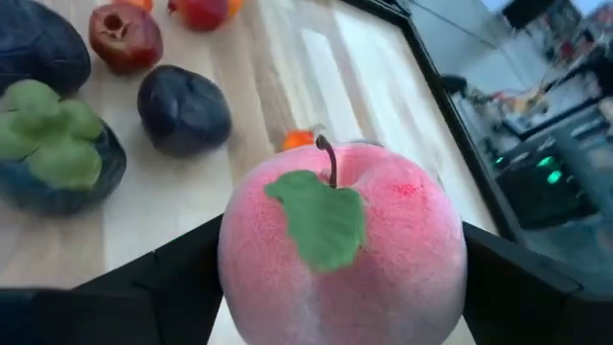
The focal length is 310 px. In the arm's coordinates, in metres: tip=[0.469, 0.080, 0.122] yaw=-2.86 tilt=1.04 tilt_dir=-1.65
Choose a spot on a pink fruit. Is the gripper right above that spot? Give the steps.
Pink fruit: at (341, 239)
Where the gripper would land: (337, 227)
Gap right in the picture ≈ -0.021 m
Gap up in the picture ≈ -0.018 m
Picture right, in the arm's axes = (cos(yaw), sin(yaw)) = (cos(-2.86), sin(-2.86)) = (-0.961, -0.278)
Picture up, in the arm's axes = (-sin(yaw), cos(yaw)) = (0.278, -0.961)
Move = gap right * picture right + gap up * picture up = -0.021 * (-0.961, -0.278) + (-0.018) * (0.278, -0.961) = (0.015, 0.023) m
New position = tip + move = (0.469, 0.080) + (0.015, 0.023) = (0.484, 0.103) m
Length of the move = sqrt(0.015^2 + 0.023^2) = 0.027 m
Lined up (within 0.02 m)? 0.027 >= 0.02, so no
